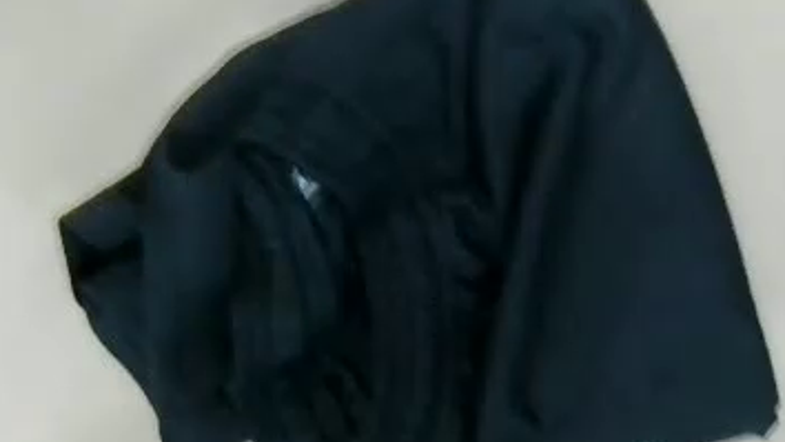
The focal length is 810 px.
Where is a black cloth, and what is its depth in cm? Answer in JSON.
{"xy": [420, 256], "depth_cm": 28.1}
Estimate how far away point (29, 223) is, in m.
0.314
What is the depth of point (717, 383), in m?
0.302
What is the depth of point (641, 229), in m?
0.294
